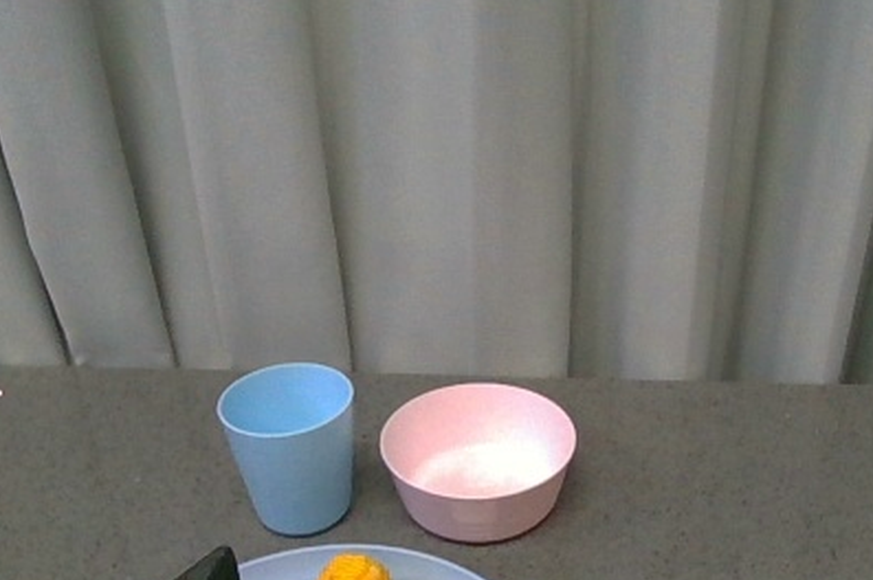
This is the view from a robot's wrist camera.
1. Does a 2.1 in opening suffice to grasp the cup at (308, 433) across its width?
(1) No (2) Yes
(1)
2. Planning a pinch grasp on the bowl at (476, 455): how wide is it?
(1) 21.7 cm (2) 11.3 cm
(2)
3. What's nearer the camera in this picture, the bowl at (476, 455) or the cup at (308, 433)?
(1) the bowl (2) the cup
(2)
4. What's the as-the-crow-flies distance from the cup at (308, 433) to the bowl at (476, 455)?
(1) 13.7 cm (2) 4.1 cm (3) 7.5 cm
(1)
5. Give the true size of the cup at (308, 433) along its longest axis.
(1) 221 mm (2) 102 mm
(2)
